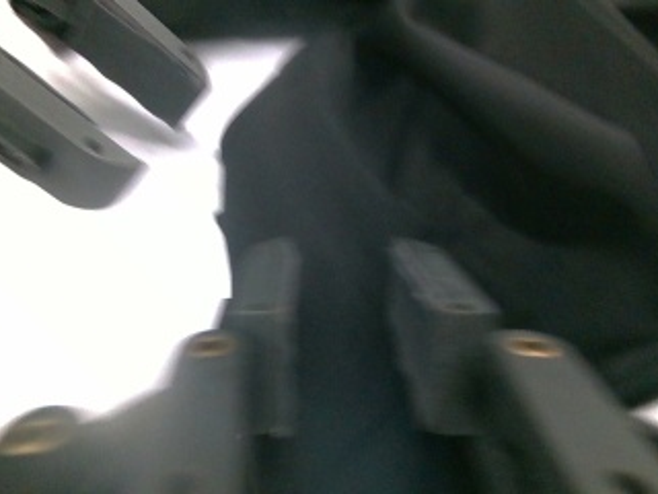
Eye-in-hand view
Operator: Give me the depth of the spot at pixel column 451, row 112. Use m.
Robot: The camera is 0.136 meters from the spot at pixel column 451, row 112.
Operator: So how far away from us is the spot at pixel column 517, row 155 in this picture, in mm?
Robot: The depth is 125 millimeters.
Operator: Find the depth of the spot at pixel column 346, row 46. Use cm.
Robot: The camera is 16.1 centimeters from the spot at pixel column 346, row 46.
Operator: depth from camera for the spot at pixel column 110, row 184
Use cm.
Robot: Roughly 10.4 centimeters.
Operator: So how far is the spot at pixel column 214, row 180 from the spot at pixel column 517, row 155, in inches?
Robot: Just about 3.4 inches.
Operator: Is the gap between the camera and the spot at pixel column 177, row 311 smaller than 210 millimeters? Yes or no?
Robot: yes
